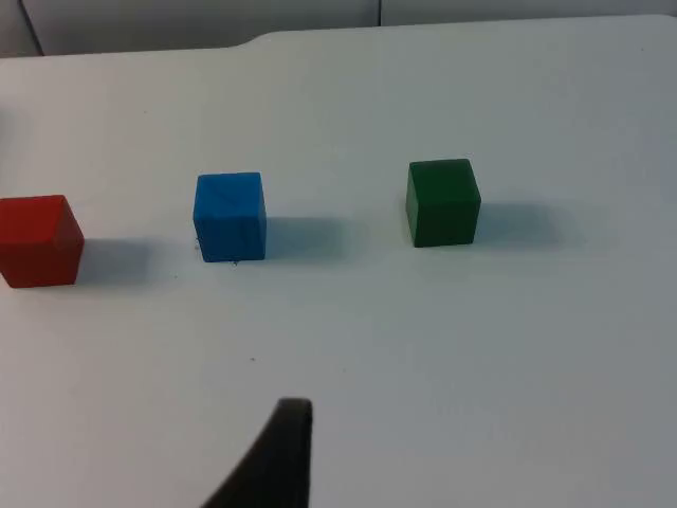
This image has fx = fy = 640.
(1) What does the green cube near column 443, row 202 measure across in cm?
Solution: 6 cm
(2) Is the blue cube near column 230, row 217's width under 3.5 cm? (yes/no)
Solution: no
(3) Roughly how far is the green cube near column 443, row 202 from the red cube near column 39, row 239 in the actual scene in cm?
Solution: 30 cm
